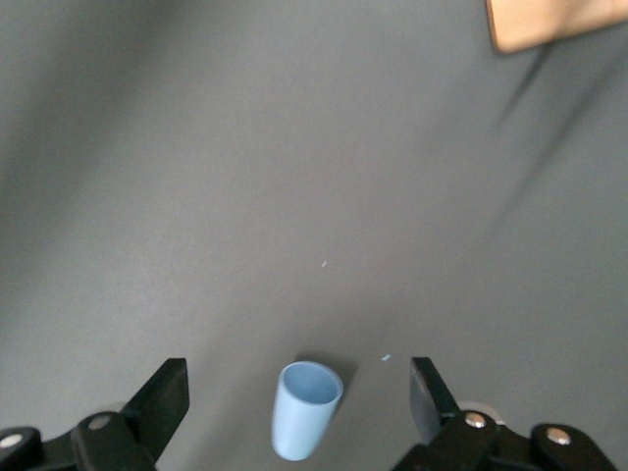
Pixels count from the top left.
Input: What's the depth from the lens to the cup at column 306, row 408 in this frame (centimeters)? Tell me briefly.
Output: Maybe 43.6 cm.
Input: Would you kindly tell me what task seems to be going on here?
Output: The gripper seems to be about to pick up the light blue cup, with its open fingers on either side of it.
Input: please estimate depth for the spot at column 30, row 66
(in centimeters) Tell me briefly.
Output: Roughly 42.7 cm.
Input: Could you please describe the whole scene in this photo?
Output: The photo looks down on a plain grey surface with soft shadows across it. A light blue, cup-shaped object lies between two black gripper fingers at the bottom edge, and two tiny pale specks are on the surface. Part of a light wooden object shows in the top right corner.
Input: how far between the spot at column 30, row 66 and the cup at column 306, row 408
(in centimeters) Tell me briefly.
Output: Around 50.1 cm, point to point.
